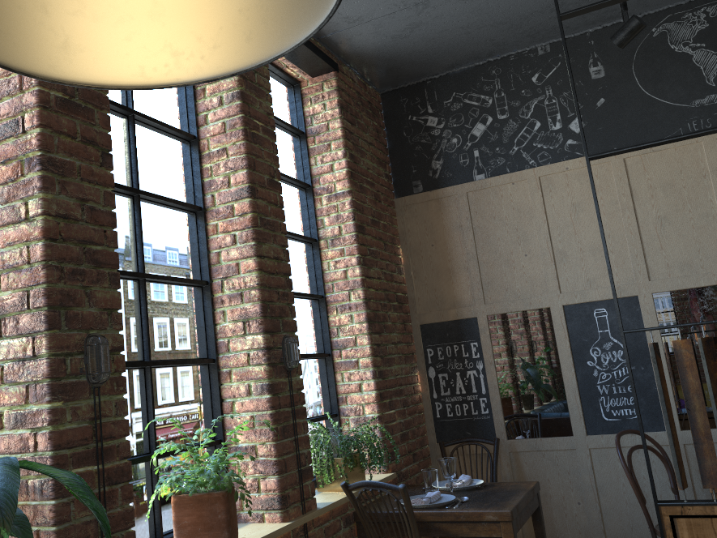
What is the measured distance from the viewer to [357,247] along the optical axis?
166 inches

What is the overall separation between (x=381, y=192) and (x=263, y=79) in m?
1.54

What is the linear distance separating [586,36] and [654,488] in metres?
3.00

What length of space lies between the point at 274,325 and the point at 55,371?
1292mm

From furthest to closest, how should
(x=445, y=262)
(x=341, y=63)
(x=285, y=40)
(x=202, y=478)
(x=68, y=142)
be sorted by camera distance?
(x=445, y=262) → (x=341, y=63) → (x=202, y=478) → (x=68, y=142) → (x=285, y=40)

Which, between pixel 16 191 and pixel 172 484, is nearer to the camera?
pixel 16 191

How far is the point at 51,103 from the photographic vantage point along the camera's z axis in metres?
2.04

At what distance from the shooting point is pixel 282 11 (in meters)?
1.05

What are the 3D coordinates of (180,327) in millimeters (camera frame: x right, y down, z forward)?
(-745, 248, 2942)

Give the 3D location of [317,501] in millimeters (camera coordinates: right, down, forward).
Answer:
(-188, 1071, 3355)

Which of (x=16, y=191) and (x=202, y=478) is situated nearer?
(x=16, y=191)

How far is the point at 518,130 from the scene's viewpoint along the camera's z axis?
4.74 m

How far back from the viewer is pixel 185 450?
2.79 meters

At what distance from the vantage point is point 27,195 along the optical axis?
1967 millimetres

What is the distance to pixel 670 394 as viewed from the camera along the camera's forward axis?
429 cm

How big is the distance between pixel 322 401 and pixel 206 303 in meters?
1.22

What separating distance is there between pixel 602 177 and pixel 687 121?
0.55 m

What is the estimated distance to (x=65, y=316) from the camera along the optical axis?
1959 millimetres

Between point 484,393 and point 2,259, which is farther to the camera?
point 484,393

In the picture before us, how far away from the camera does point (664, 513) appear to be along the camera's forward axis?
104 inches

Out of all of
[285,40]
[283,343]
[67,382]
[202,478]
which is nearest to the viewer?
[285,40]

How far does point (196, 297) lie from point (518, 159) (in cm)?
253

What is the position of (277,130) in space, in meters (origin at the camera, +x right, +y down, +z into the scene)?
(-0.47, -0.81, 4.13)
